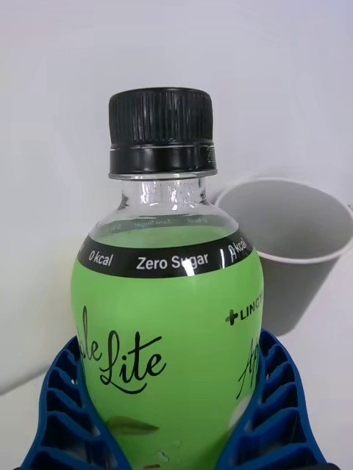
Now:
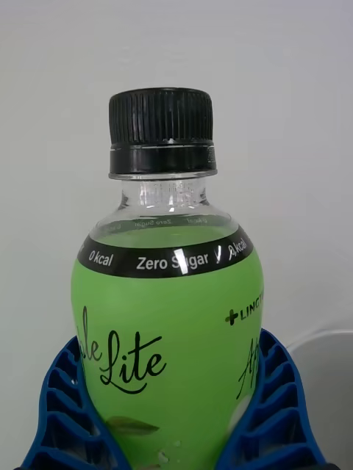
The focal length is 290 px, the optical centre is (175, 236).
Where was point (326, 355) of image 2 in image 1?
[253, 193]
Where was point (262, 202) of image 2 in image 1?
[225, 78]
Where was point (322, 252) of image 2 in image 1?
[259, 121]
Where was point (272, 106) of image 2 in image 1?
[239, 2]
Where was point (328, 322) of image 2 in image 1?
[257, 172]
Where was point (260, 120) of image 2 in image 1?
[230, 13]
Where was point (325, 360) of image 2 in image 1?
[252, 196]
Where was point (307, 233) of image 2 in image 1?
[251, 106]
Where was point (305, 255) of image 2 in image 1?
[248, 122]
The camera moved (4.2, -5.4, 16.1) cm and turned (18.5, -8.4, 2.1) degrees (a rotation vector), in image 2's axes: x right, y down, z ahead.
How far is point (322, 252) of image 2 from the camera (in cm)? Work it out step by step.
Same point in image 1: (259, 121)
Lens distortion: small
Without the rotation = (259, 121) rotated by (-18.5, 8.4, -2.1) degrees = (297, 213)
Parallax in y = 213 − 252 = -39 px
Pixels from centre = 213 − 236 = -23 px
Depth = (focal length × move down − pixels from centre × move ahead) / parallax = (290 × (-5.4) − (-23) × 16.1) / (-39) = (-1566 − (-370.3)) / (-39) = -1195.7 / (-39) = 30.7 cm
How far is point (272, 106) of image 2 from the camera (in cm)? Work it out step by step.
Same point in image 1: (239, 2)
Lens distortion: too large to triangulate
Depth ≈ 25.7 cm
